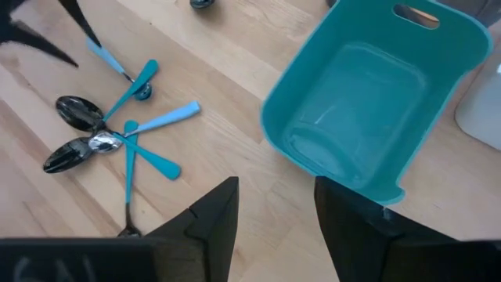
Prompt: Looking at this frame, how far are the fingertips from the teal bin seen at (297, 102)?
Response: 0.215 meters

